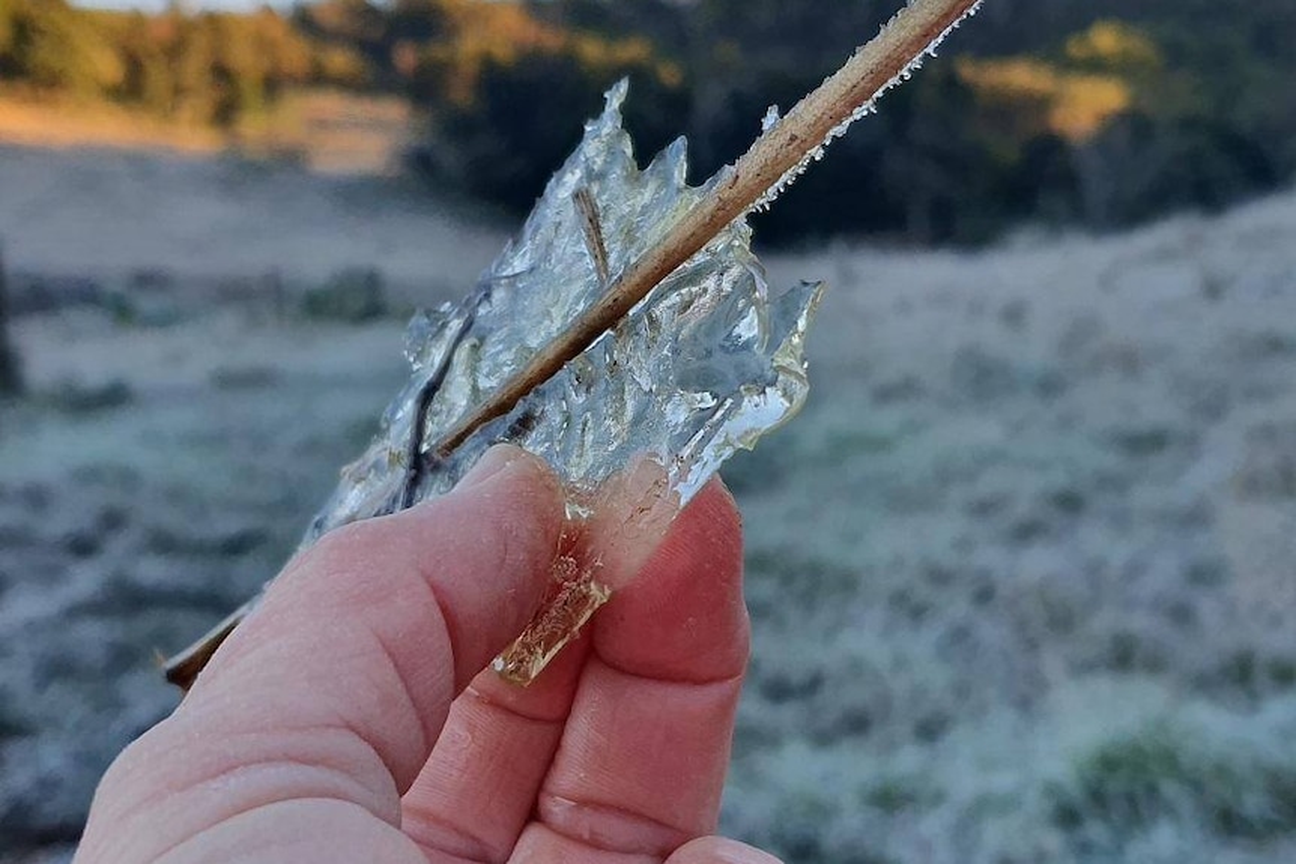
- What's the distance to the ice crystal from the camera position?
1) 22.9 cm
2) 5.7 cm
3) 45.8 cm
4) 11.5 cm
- 1) 22.9 cm
